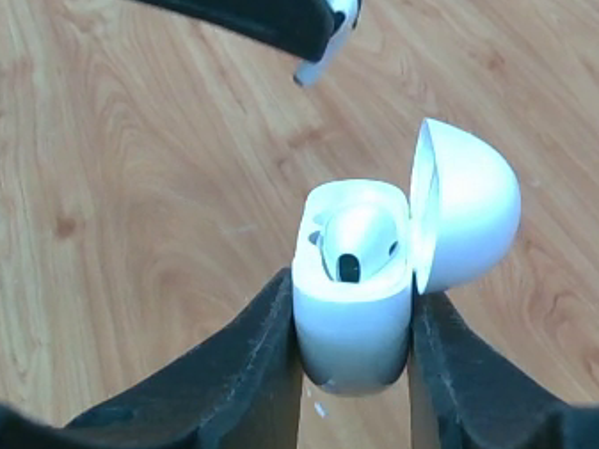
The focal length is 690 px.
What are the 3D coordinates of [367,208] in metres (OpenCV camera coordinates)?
(0.012, -0.003, 0.120)

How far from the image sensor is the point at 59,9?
2.019 feet

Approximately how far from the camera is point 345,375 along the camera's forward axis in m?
0.119

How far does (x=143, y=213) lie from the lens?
44.9 cm

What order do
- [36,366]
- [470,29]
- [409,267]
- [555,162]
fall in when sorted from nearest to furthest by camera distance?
[409,267], [36,366], [555,162], [470,29]

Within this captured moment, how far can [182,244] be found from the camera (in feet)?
1.414

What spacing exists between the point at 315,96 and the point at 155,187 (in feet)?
0.466

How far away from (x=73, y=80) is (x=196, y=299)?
236mm

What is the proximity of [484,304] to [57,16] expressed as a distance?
44.0 centimetres

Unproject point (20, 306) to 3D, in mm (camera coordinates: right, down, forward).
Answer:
(-152, 45, 404)

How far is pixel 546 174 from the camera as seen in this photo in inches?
18.28

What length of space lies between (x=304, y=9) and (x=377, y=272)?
80 millimetres

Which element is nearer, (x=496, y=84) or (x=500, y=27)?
(x=496, y=84)

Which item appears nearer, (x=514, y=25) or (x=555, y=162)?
(x=555, y=162)

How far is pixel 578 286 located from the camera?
39.8 centimetres

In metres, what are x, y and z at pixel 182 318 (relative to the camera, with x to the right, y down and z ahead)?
(-0.063, 0.052, 0.394)

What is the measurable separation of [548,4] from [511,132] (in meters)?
0.202

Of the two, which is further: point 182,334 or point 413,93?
point 413,93

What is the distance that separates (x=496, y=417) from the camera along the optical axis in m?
0.073

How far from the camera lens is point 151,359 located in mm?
377

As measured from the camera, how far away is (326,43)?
17.1 centimetres

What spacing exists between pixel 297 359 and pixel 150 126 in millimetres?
406

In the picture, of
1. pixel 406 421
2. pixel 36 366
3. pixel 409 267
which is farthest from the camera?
pixel 36 366
